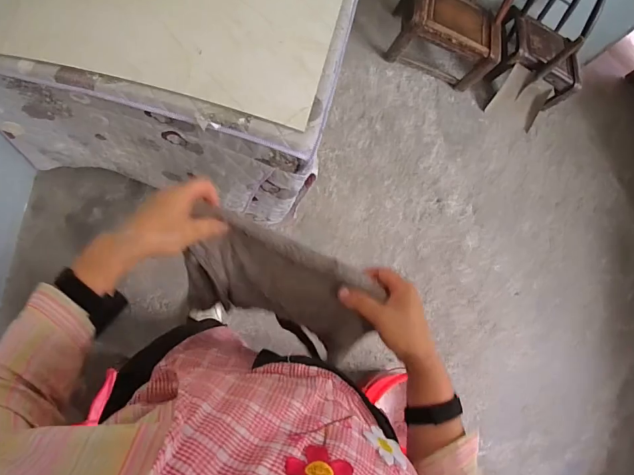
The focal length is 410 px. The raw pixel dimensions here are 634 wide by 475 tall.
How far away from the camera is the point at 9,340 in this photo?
0.29m

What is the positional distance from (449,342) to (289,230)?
743 mm

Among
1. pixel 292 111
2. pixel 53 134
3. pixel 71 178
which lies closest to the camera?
pixel 292 111

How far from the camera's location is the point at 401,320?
45.1 cm

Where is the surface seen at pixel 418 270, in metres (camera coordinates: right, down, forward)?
(0.379, 0.121, 1.498)

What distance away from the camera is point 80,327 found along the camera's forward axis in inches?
13.44

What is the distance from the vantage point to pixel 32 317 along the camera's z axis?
0.31m

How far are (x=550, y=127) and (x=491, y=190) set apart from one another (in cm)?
58.3

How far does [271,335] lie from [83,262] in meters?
0.99

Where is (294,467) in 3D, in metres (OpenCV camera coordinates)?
(-0.009, 0.135, 0.216)

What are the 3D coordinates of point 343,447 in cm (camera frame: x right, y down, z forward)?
(2.2, 14.1, 25.1)

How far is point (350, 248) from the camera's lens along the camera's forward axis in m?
1.43

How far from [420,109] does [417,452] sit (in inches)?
56.07

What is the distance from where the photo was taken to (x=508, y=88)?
154.0cm

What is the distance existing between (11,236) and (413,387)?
4.056ft

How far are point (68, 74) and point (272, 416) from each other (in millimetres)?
690

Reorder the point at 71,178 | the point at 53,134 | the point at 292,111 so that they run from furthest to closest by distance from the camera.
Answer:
the point at 71,178, the point at 53,134, the point at 292,111

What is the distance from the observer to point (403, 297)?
18.25 inches

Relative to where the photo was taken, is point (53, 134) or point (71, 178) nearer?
point (53, 134)

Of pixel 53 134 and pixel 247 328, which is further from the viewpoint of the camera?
pixel 247 328

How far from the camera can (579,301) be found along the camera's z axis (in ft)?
5.44

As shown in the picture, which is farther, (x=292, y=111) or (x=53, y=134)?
(x=53, y=134)

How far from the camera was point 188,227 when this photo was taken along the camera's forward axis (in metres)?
0.44
